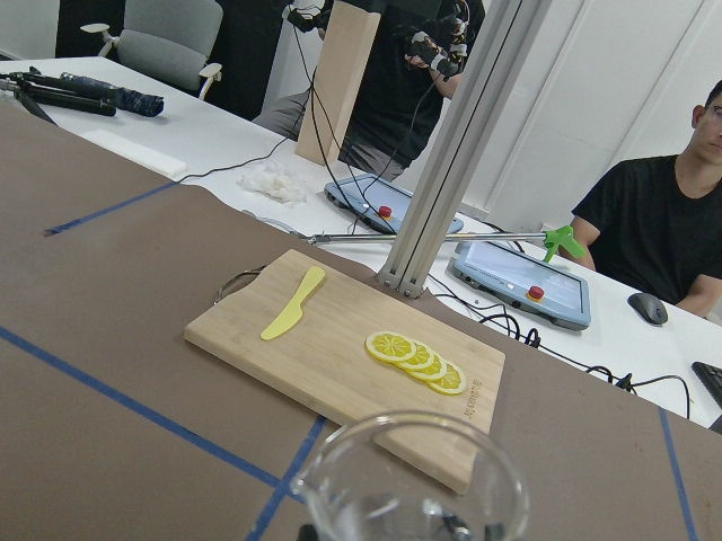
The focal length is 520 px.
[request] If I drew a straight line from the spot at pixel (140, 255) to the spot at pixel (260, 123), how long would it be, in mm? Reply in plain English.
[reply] The spot at pixel (260, 123) lies at a distance from the spot at pixel (140, 255) of about 1006 mm.
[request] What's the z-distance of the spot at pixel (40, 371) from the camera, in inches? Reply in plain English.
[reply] The estimated depth of the spot at pixel (40, 371) from the camera is 18.2 in.
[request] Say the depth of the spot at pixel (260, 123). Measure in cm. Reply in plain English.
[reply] Along the camera's viewing axis, the spot at pixel (260, 123) is 156.2 cm out.
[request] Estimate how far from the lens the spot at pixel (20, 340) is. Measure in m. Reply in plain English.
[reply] Looking through the camera, the spot at pixel (20, 340) is about 0.484 m away.
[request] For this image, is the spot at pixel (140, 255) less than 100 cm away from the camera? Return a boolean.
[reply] True
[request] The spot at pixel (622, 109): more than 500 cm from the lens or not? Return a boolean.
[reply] False
